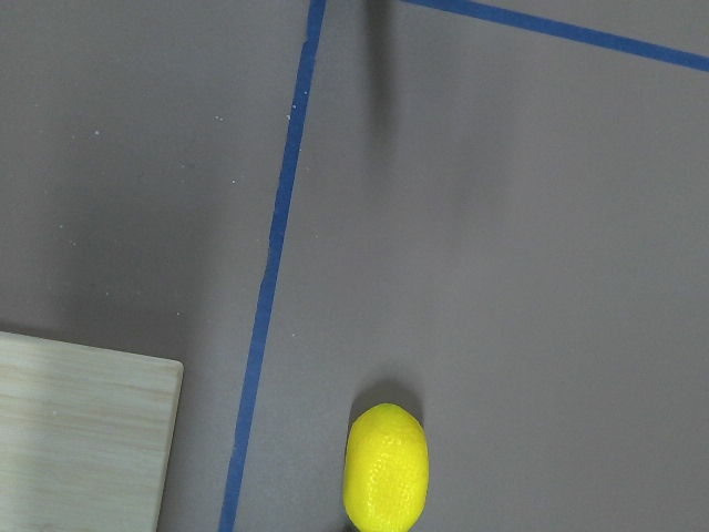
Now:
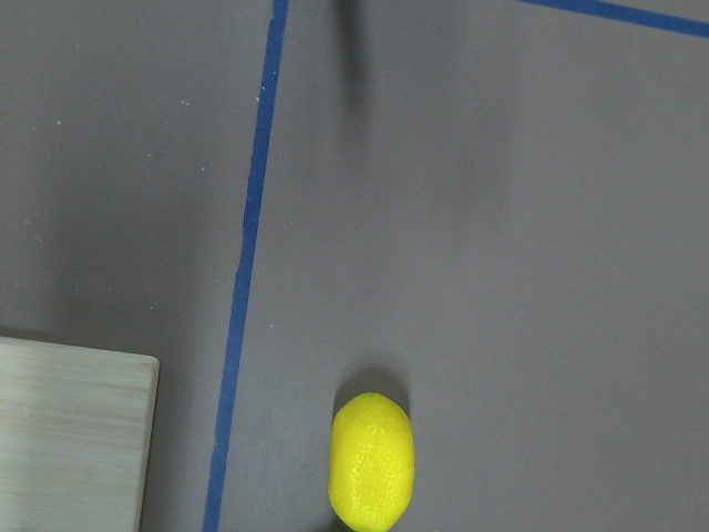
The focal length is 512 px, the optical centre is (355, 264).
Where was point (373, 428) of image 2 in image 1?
[390, 437]
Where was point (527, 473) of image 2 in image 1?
[535, 487]
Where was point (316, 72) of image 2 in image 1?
[345, 93]
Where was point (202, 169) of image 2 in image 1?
[232, 181]
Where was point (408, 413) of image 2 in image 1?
[422, 424]
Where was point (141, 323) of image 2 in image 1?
[167, 328]
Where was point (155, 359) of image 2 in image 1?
[180, 364]
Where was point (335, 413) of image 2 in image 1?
[351, 422]
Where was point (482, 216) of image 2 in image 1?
[499, 236]
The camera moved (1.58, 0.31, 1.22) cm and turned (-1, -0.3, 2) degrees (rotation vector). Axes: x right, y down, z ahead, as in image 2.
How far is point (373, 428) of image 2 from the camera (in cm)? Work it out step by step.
Match in image 1: (390, 437)
Lens distortion: small
Without the rotation = (390, 437) rotated by (1, 0.3, -2) degrees = (398, 426)
Shift in x = 398 - 373 = 25 px
Pixels from centre = 398 - 355 = 43 px
Depth = (focal length · move right - pixels from centre · move ahead) / shift = (512 · 1.58 - 43 · 1.22) / 25 = (808.96 - 52.46) / 25 = 756.5 / 25 = 30.3 cm
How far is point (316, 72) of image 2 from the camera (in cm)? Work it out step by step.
Match in image 1: (345, 93)
Lens distortion: small
Without the rotation = (345, 93) rotated by (1, 0.3, -2) degrees = (341, 83)
Shift in x = 341 - 316 = 25 px
Pixels from centre = 341 - 355 = -14 px
Depth = (focal length · move right - pixels from centre · move ahead) / shift = (512 · 1.58 - (-14) · 1.22) / 25 = (808.96 - (-17.08)) / 25 = 826.04 / 25 = 33.0 cm
